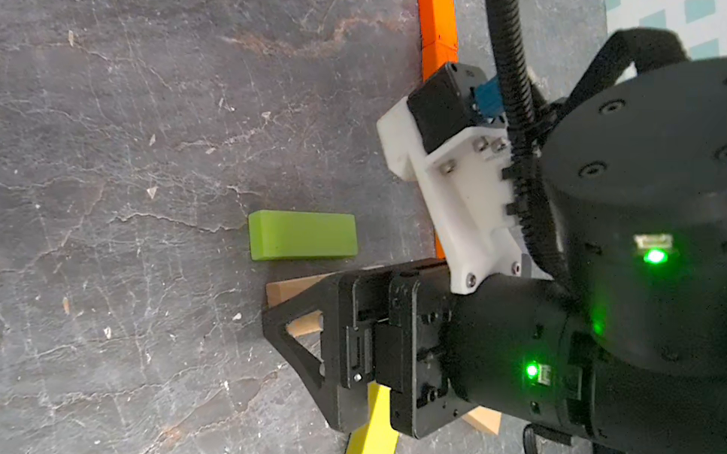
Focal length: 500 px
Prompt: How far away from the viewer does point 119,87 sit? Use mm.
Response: 230 millimetres

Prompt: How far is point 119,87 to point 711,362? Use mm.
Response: 240 millimetres

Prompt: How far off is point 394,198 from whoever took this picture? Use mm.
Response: 376 millimetres

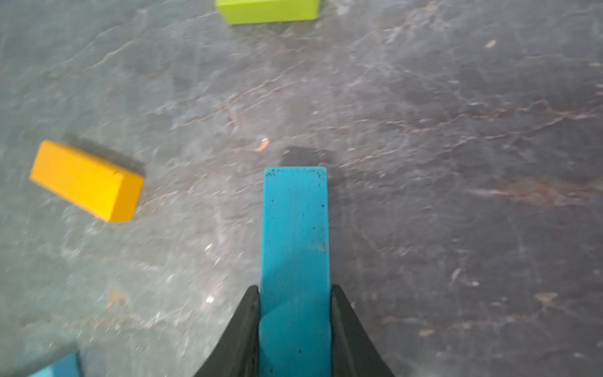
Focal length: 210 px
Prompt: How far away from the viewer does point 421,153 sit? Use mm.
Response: 101 millimetres

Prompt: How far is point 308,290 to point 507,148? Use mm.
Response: 104 millimetres

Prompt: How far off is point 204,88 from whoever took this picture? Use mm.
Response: 140 millimetres

